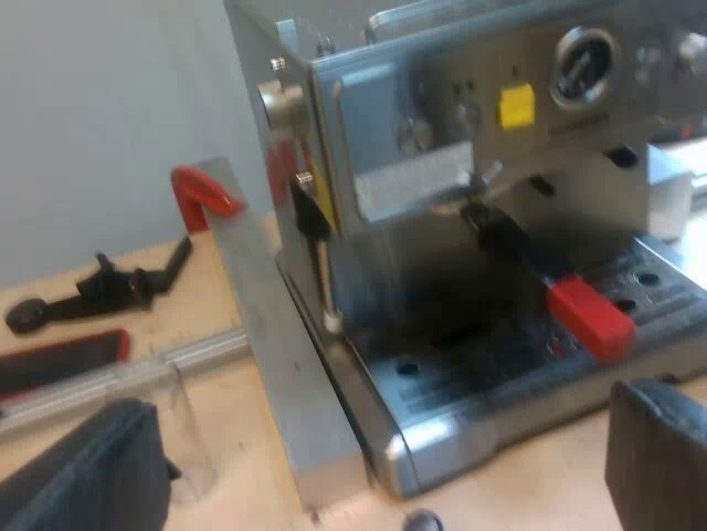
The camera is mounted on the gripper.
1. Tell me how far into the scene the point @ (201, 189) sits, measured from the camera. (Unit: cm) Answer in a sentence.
The point @ (201, 189) sits about 78.6 cm away.
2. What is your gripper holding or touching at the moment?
My gripper isn't holding anything; its fingers are open.
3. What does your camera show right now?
A silver espresso machine with a red-tipped handle stands on a light wooden surface, beside a metal bar and some black and red items, with dark gripper fingers at the bottom corners.
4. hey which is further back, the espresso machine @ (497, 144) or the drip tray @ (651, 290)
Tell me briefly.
Looks like the drip tray.
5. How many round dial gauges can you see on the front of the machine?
Just one.
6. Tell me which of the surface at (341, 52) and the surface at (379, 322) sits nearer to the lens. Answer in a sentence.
The surface at (341, 52) is in front.
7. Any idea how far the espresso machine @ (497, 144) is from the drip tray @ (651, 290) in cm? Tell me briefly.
Best guess: 25.7 cm.
